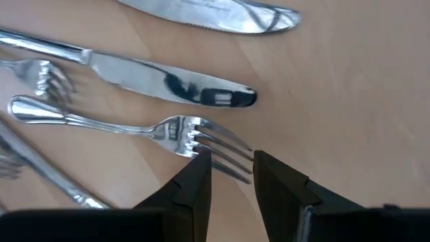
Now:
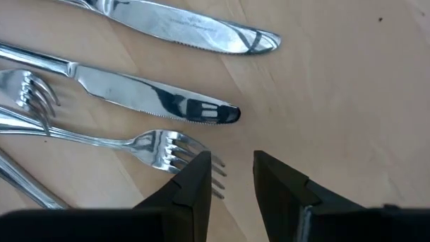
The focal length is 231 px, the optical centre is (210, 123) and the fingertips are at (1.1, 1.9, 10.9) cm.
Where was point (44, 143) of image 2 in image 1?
[65, 132]
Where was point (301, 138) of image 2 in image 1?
[322, 121]
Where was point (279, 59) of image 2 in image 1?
[298, 38]
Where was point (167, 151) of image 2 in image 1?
[190, 137]
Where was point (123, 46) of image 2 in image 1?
[134, 30]
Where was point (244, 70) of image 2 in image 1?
[261, 51]
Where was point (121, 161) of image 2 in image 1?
[141, 148]
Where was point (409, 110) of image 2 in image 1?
out of view
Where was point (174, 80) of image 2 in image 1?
[188, 64]
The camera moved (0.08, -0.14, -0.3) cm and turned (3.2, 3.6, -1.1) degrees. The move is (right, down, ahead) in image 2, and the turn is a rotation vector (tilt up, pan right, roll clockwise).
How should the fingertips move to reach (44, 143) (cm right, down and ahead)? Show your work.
In image 1: (65, 132)
Lens distortion: small
Corrected for the turn = (65, 132) rotated by (-3.2, -3.6, 1.1) degrees = (43, 143)
Disparity in x = 43 - 44 = -1 px, too small to triangulate
Estimated depth ≈ 16.9 cm
Right of the camera ≈ -12.3 cm
Down from the camera ≈ 1.5 cm
From the fingertips = (right, down, depth) - fingertips = (-12.3, 1.5, 16.9) - (1.1, 1.9, 10.9) = (-13.4, -0.4, 6.0) cm
Between the fingers? no
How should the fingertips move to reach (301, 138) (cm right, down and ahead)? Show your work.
In image 1: (322, 121)
Lens distortion: small
Corrected for the turn = (322, 121) rotated by (-3.2, -3.6, 1.1) degrees = (305, 136)
Disparity in x = 305 - 301 = 4 px, too small to triangulate
Estimated depth ≈ 13.7 cm
Right of the camera = (x - centre x) · depth / focal length = (301 - 210) · 13.7 / 231 = 5.4 cm
Down from the camera = (y - centre y) · depth / focal length = (138 - 123) · 13.7 / 231 = 0.9 cm
From the fingertips = (right, down, depth) - fingertips = (5.4, 0.9, 13.7) - (1.1, 1.9, 10.9) = (4.3, -1.0, 2.8) cm
Between the fingers? no
